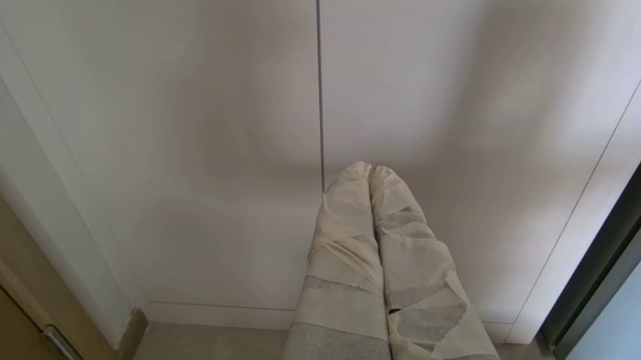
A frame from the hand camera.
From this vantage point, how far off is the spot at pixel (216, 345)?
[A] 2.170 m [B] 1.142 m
B
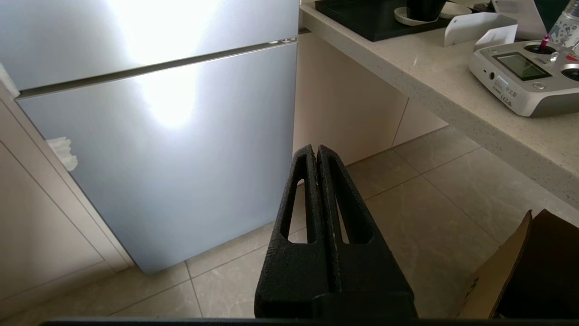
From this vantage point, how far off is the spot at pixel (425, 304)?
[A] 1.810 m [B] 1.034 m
B
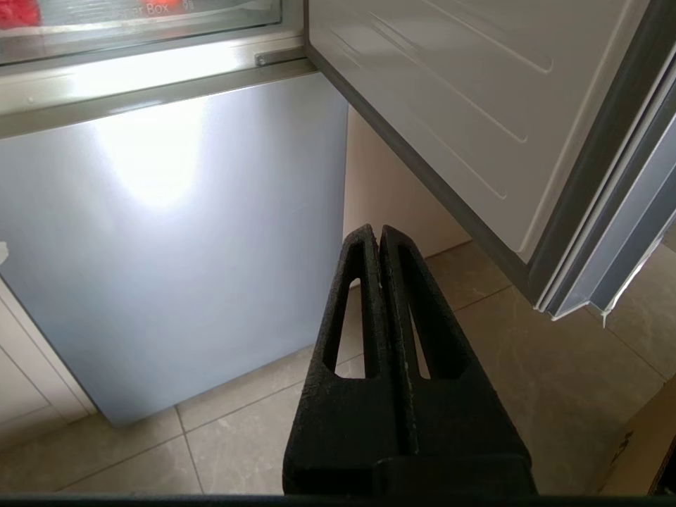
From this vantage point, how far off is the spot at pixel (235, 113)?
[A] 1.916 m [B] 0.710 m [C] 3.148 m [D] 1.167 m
B
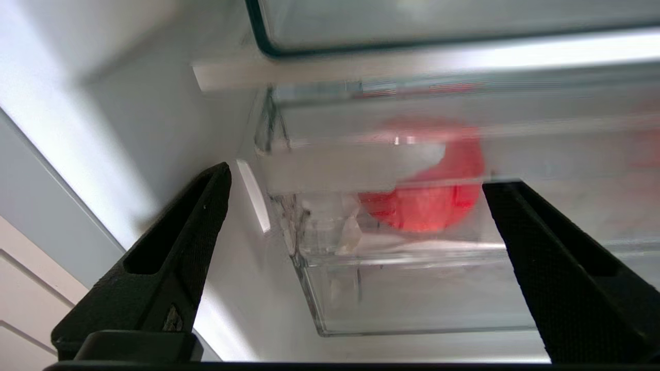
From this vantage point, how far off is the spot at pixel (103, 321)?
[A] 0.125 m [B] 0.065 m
B
